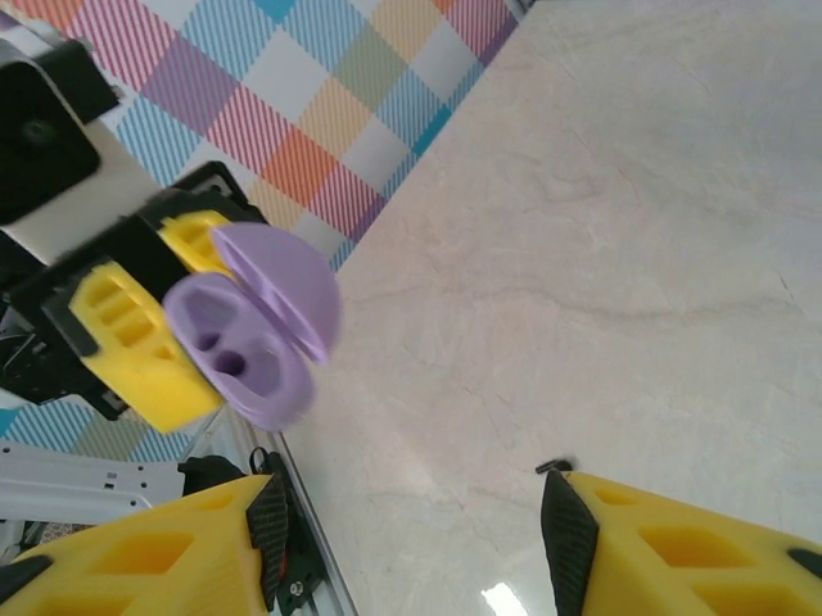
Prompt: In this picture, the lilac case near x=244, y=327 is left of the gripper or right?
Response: left

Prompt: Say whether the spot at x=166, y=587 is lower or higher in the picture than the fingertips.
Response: lower

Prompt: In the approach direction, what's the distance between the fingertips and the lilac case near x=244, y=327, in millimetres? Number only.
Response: 44

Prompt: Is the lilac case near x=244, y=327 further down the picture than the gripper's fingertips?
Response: no

